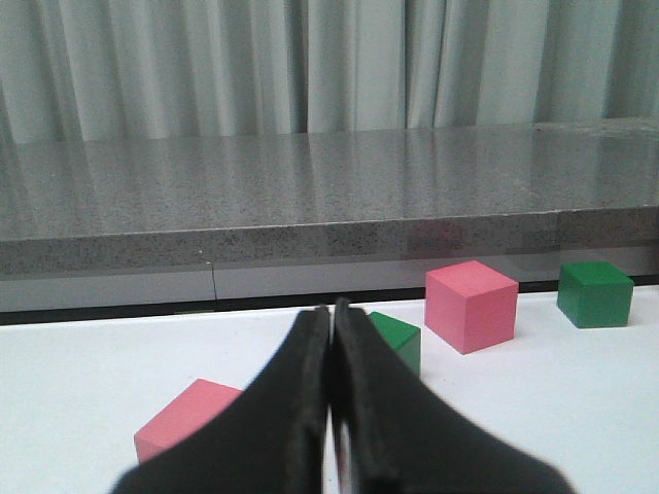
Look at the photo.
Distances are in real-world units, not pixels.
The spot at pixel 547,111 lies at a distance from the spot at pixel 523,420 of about 97.0 centimeters.
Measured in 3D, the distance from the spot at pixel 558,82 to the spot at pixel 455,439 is 126.5 centimeters.
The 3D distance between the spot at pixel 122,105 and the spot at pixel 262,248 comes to 76.8 centimeters.
